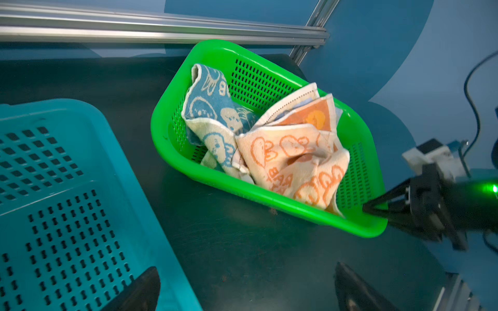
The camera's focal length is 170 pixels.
As seen by the hand camera, should the hand move up or down to line up on the green basket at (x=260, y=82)?
Answer:
up
Report fingertip-to-towel at (x=293, y=152) range.
Answer:
223 mm
Project the fingertip-to-green basket vector onto the approach axis: how long is it?
Answer:
314 mm
Which way is the green basket from the fingertips, left or right, and how far?
Answer:
32 mm to the right
